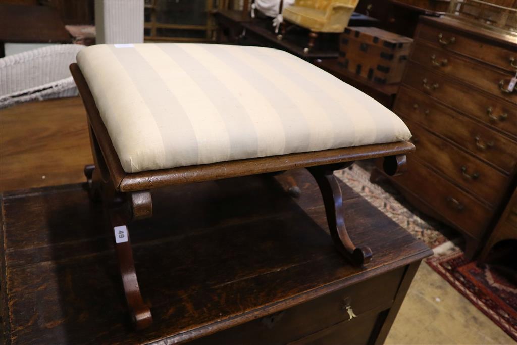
Estimate depth: the stool seat cushion. Roughly is fine. Tell me briefly.
From where the picture was taken, the stool seat cushion is about 953 millimeters away.
What is the maximum extent of the stool seat cushion? Roughly is fine. Tell me briefly.
Measured along its longest side, the stool seat cushion is about 499 millimeters.
